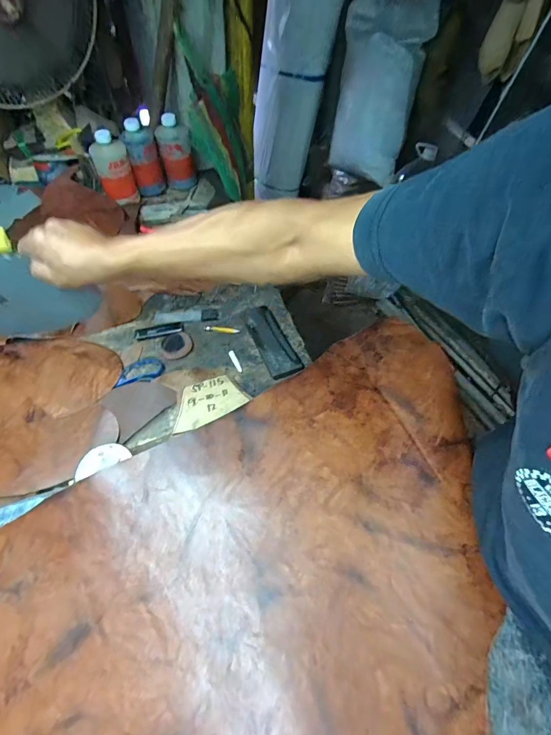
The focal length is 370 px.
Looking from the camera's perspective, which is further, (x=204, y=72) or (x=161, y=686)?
(x=204, y=72)

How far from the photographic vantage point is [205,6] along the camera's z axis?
2.434ft

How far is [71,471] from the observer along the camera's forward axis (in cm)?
50.1

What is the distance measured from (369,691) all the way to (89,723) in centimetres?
28.1

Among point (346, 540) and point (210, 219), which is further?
point (346, 540)

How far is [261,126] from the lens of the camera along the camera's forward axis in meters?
1.691

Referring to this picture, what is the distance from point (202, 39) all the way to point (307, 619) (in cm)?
105.2

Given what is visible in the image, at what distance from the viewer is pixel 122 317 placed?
69.1 cm

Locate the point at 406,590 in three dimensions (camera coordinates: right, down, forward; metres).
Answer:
(0.147, 0.249, 0.410)

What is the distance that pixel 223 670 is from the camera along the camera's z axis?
1.247 ft

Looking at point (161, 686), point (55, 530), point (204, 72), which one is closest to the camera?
point (161, 686)

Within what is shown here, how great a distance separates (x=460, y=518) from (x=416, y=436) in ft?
0.351

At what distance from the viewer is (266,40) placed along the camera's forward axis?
149.5 centimetres

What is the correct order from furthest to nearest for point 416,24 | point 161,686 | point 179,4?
point 416,24
point 179,4
point 161,686

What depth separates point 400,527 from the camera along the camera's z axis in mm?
443

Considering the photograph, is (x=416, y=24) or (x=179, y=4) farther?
(x=416, y=24)

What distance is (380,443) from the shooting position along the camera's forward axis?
493 mm

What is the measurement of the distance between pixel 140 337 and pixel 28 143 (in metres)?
0.633

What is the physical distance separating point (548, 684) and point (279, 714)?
0.273 meters

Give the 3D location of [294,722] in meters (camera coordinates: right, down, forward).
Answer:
(0.019, 0.347, 0.358)

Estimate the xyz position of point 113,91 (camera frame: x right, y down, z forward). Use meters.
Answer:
(-0.490, -0.835, 1.112)

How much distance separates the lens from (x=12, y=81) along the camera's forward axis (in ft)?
2.534

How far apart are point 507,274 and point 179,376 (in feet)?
1.572
